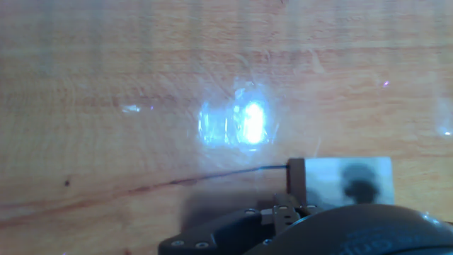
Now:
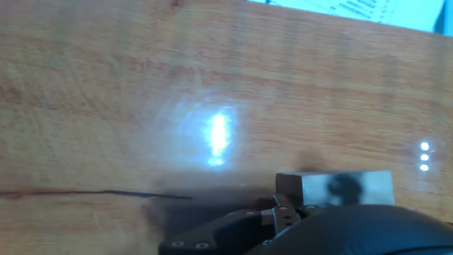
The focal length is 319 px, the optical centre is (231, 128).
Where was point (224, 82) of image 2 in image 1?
[339, 58]
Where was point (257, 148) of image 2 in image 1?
[380, 110]
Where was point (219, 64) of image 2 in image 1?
[332, 43]
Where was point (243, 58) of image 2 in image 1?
[351, 33]
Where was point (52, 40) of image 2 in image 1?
[189, 49]
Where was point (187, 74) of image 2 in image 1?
[305, 56]
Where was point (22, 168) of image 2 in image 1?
[189, 160]
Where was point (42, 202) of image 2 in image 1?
[210, 185]
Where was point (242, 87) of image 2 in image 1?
[356, 59]
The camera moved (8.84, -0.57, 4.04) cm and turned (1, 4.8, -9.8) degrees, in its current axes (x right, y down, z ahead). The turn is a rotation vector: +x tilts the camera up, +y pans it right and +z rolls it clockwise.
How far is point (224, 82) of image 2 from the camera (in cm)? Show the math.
In image 1: (339, 58)
Lens distortion: small
Corrected for the turn = (339, 58) rotated by (-1, -4.8, 9.8) degrees = (319, 82)
Parallax in x = 319 - 224 = 95 px
Pixels from centre = 319 - 231 = 88 px
Depth = (focal length · move right - pixels from centre · move ahead) / parallax = (319 · 8.84 - 88 · 4.04) / 95 = (2819.96 - 355.52) / 95 = 2464.44 / 95 = 25.9 cm
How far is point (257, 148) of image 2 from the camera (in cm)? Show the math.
In image 1: (380, 110)
Lens distortion: small
Corrected for the turn = (380, 110) rotated by (-1, -4.8, 9.8) degrees = (349, 139)
Parallax in x = 349 - 257 = 92 px
Pixels from centre = 349 - 231 = 118 px
Depth = (focal length · move right - pixels from centre · move ahead) / parallax = (319 · 8.84 - 118 · 4.04) / 92 = (2819.96 - 476.72) / 92 = 2343.24 / 92 = 25.5 cm
